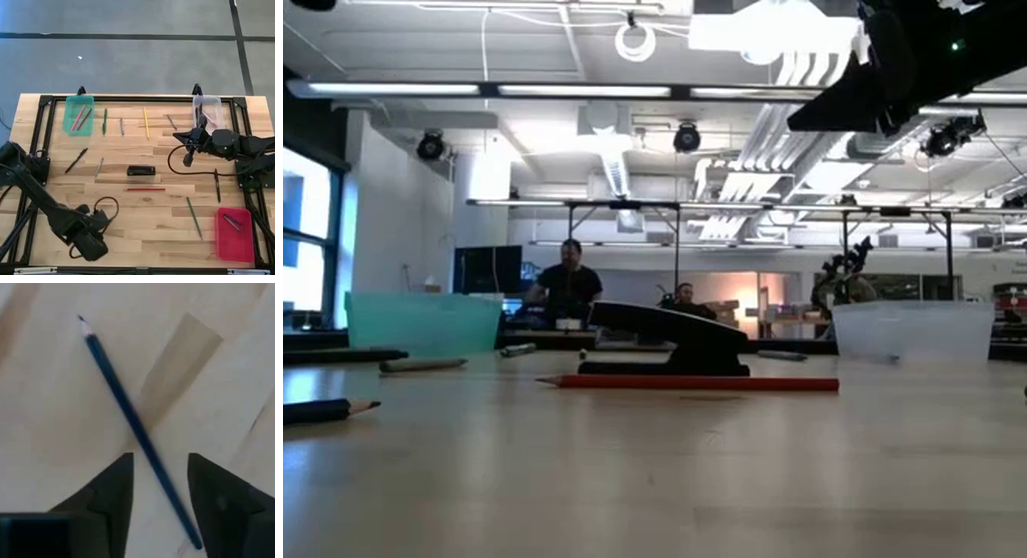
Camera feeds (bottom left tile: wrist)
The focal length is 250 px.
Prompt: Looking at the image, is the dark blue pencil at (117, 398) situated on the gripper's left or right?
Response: Left

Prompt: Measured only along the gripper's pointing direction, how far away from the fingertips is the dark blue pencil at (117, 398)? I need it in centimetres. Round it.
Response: 6 cm

